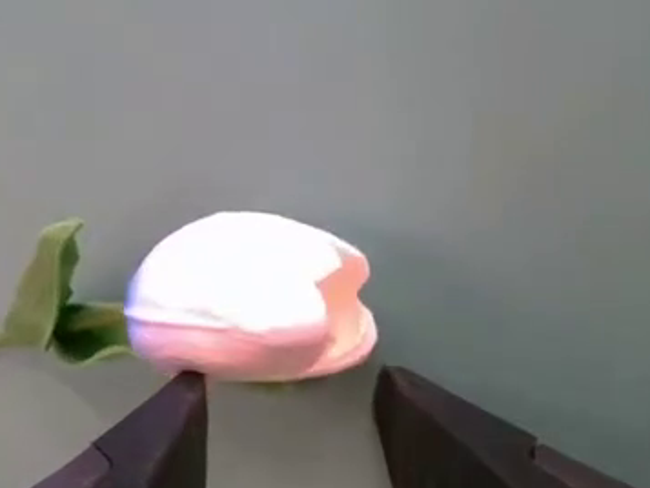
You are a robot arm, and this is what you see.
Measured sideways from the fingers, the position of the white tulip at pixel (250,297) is 0.01 metres to the left.
